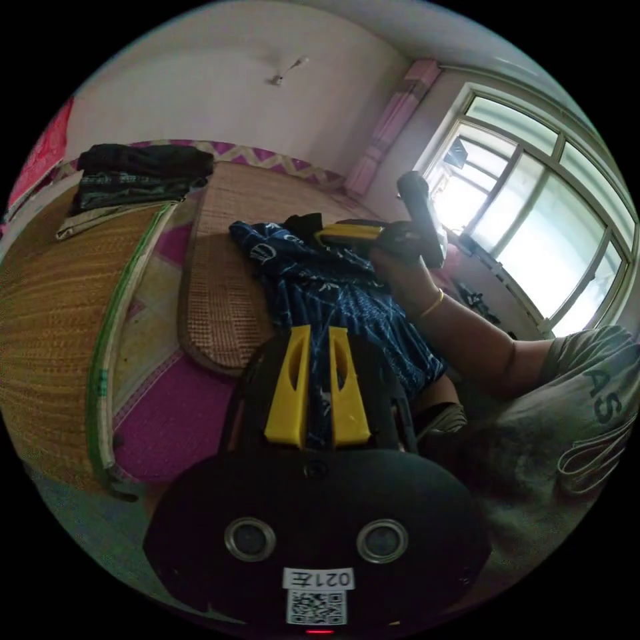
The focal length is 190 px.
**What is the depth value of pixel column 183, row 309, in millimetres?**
307 millimetres

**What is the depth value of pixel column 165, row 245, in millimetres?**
414 millimetres

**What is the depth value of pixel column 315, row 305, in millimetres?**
446 millimetres

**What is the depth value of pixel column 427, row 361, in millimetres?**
506 millimetres

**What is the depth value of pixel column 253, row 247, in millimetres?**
462 millimetres

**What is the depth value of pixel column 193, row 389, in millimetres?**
252 millimetres

